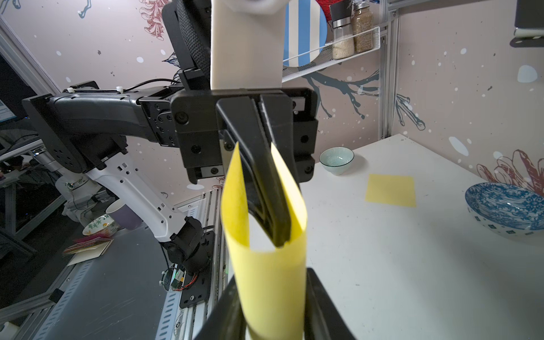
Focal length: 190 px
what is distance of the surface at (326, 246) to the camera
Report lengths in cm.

47.3

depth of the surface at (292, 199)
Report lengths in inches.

2.9

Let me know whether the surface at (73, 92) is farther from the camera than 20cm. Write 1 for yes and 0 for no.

1

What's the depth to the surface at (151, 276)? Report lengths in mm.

545

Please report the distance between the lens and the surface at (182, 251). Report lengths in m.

0.450

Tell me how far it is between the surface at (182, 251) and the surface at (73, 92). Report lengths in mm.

343

